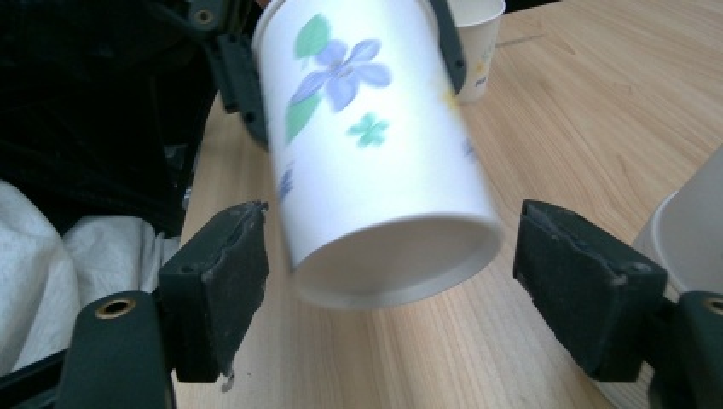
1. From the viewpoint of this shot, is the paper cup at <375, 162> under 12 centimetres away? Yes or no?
yes
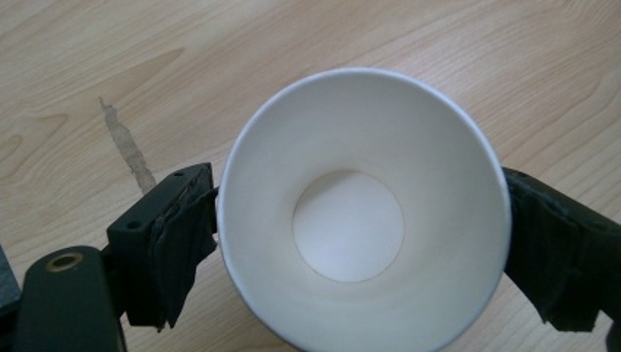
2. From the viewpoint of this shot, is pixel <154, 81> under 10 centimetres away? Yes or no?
no
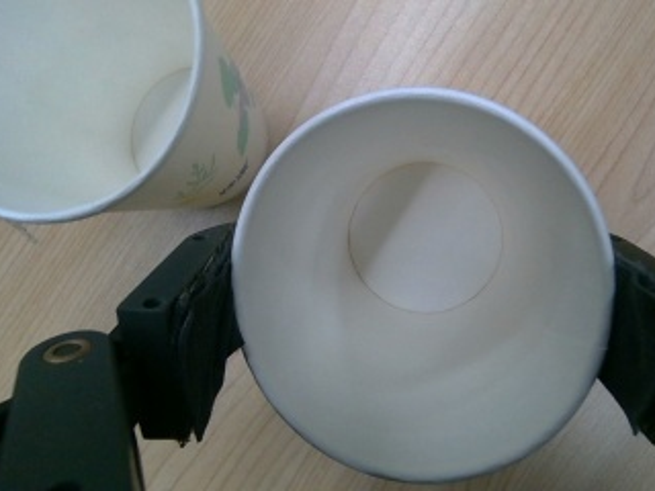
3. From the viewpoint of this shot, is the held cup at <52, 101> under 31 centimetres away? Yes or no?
yes
